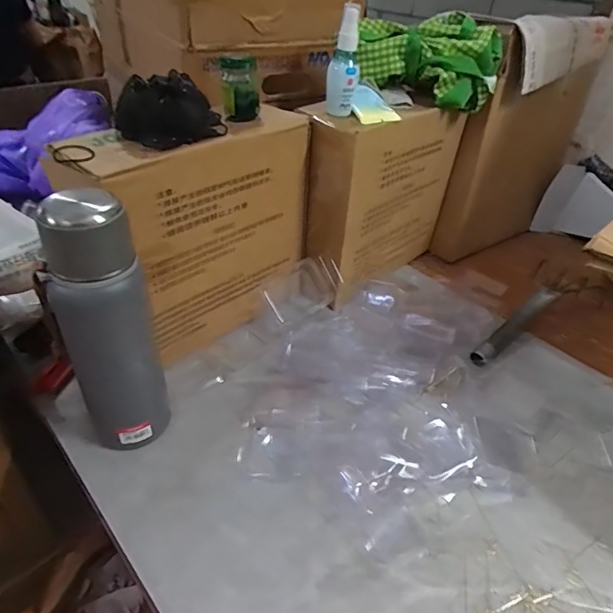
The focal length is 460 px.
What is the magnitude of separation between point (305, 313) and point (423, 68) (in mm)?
386

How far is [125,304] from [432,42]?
54.1 centimetres

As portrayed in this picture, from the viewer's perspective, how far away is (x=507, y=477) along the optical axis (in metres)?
0.505

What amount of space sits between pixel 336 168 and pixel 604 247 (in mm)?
321

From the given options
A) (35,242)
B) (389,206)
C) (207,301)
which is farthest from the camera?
(389,206)

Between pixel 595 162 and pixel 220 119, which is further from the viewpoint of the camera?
pixel 595 162

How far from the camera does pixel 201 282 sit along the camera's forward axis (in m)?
0.583

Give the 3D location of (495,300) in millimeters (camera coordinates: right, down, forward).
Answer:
(304, -10, 746)

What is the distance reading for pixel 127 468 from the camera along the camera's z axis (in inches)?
19.33

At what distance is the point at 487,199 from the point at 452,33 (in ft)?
0.972

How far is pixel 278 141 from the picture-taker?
1.852 feet

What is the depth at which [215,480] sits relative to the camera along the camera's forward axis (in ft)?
1.605

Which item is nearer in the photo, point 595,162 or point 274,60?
point 274,60

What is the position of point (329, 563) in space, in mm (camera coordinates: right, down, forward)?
(22, 239, 430)

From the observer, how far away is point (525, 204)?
0.951 metres

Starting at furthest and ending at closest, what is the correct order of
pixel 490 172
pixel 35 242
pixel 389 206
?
1. pixel 490 172
2. pixel 389 206
3. pixel 35 242

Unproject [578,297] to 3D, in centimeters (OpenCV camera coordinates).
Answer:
(46.6, -1.5, 79.5)

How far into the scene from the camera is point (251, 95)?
0.550 metres

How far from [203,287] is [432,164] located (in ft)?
1.352

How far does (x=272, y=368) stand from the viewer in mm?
617

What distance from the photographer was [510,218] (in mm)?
948

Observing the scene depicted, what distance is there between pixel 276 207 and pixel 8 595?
2.308ft
